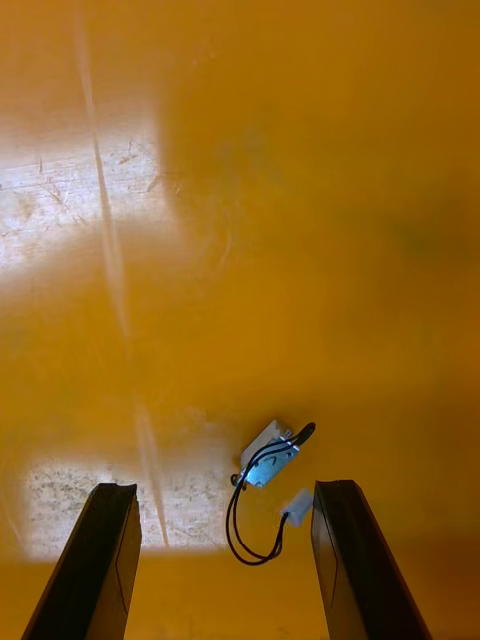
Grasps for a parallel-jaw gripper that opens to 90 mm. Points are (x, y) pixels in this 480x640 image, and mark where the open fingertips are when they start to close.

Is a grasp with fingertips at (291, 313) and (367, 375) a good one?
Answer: No

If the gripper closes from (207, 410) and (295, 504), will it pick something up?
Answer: Yes

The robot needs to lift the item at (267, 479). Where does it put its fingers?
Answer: [[228, 423], [296, 480]]

